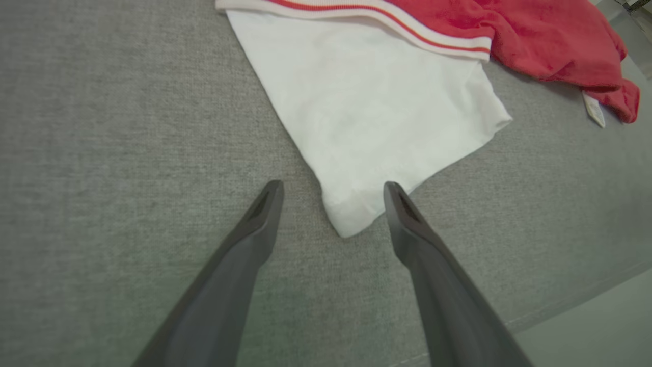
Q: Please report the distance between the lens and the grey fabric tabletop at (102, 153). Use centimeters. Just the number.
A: 8.4
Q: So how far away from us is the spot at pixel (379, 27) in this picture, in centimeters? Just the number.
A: 14.2
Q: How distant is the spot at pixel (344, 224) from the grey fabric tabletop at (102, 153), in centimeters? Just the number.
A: 9.3
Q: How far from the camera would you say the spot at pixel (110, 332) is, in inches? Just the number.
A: 3.0
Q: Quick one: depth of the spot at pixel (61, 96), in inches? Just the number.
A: 3.3
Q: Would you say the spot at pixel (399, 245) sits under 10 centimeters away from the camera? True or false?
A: True
